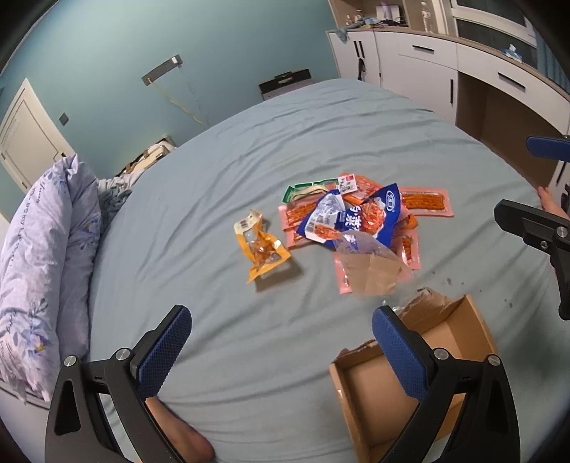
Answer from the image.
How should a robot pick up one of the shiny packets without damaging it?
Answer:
Grip it gently by an edge so that the contents aren't crushed and the wrapper doesn't tear.
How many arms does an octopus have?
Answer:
An octopus has eight arms.
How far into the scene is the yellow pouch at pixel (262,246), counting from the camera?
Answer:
381mm
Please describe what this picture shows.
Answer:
Robot grippers reach over a bed with a grey sheet, where colourful packets lie in a pile near an open cardboard box.
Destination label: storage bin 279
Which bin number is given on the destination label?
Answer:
Bin 279
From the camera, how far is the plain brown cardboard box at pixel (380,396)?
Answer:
213mm
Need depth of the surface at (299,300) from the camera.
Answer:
332mm
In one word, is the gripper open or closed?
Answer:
Open
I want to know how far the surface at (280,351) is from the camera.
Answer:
293mm
